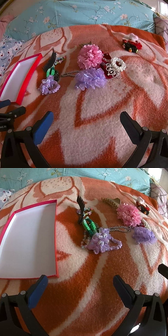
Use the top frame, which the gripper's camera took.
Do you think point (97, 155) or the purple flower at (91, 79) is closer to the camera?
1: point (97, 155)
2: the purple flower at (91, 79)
1
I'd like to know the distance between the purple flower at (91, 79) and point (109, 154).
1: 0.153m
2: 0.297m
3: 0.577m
1
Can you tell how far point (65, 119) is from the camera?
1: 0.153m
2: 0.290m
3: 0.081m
1
